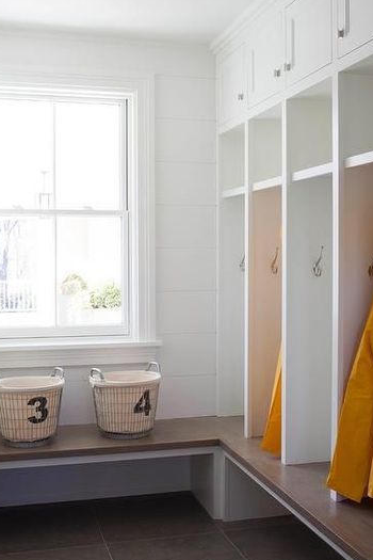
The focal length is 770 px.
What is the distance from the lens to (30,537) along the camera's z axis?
12.6 ft

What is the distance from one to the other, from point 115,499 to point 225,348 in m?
1.06

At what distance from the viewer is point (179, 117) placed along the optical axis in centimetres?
445

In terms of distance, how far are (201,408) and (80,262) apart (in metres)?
1.10

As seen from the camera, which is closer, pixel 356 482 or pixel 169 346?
pixel 356 482

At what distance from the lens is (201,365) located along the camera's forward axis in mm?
4512

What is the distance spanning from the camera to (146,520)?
13.4ft

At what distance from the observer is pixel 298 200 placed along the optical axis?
11.3 feet

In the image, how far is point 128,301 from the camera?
448 cm

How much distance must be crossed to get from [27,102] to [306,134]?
1.72 m

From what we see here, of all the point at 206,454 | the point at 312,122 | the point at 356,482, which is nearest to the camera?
the point at 356,482

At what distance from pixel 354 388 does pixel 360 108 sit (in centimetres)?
108

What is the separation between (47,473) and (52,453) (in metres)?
0.58

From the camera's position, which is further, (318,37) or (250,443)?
(250,443)

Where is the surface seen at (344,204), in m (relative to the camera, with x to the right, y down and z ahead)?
(0.62, -0.30, 3.00)

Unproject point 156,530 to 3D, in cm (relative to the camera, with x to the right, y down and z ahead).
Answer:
(-15, 127, 392)

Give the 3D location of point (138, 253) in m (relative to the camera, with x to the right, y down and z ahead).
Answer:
(-0.28, -0.15, 4.40)

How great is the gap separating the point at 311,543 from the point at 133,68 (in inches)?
107

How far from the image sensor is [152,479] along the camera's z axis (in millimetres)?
4454

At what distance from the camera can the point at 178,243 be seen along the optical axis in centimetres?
446

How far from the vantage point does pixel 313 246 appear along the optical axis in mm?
3479

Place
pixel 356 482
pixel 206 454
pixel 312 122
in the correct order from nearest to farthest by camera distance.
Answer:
pixel 356 482 < pixel 312 122 < pixel 206 454
